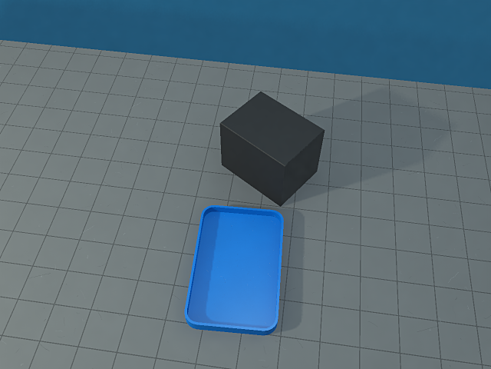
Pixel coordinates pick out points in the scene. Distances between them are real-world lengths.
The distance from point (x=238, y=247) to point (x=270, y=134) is 150 millimetres.
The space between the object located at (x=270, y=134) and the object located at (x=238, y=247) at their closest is 17 millimetres.
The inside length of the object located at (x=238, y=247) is 161 millimetres.
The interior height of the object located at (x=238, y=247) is 11 millimetres.
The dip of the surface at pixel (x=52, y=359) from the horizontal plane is 0°.
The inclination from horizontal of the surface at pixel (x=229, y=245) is 0°.
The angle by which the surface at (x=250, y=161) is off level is 90°.
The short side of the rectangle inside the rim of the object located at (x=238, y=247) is 103 millimetres.
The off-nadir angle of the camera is 37°.
